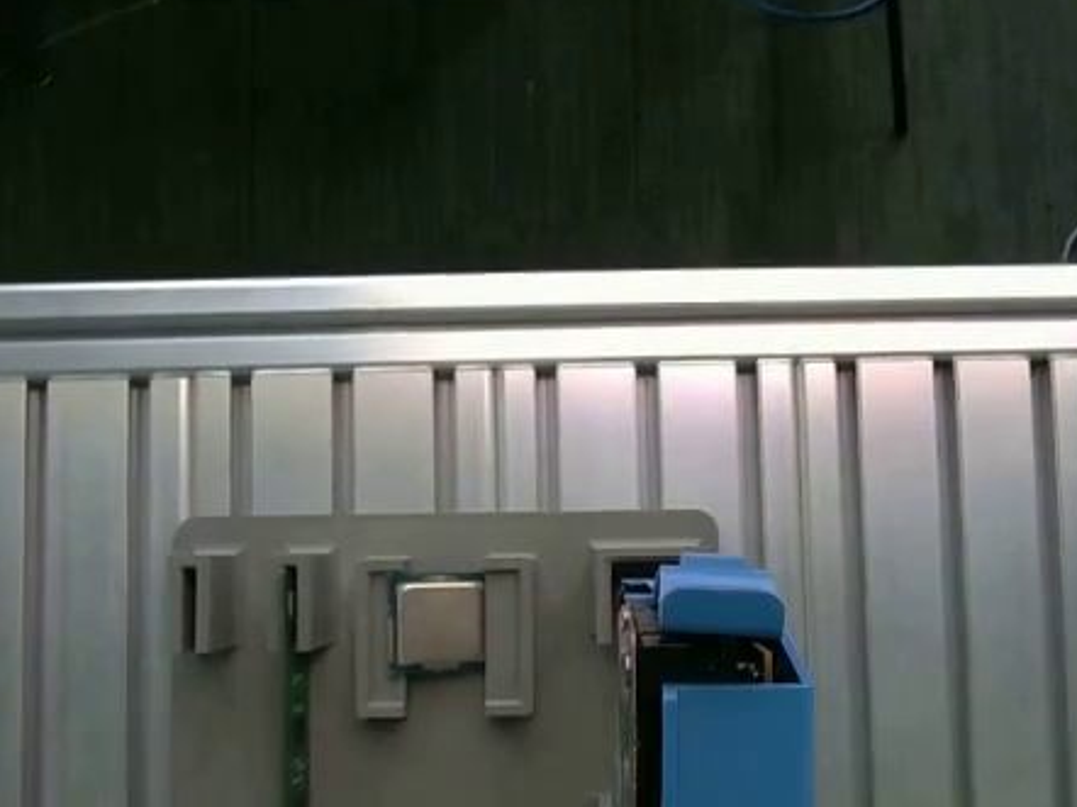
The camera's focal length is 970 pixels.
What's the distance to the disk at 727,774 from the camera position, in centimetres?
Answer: It's about 12.3 cm away.
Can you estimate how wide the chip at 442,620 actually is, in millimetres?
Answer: Best guess: 31 mm.
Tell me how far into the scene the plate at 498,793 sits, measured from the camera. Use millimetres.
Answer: 358 mm from the camera.
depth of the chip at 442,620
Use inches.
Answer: It's 13.9 in away.
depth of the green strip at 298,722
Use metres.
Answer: The camera is 0.345 m from the green strip at 298,722.
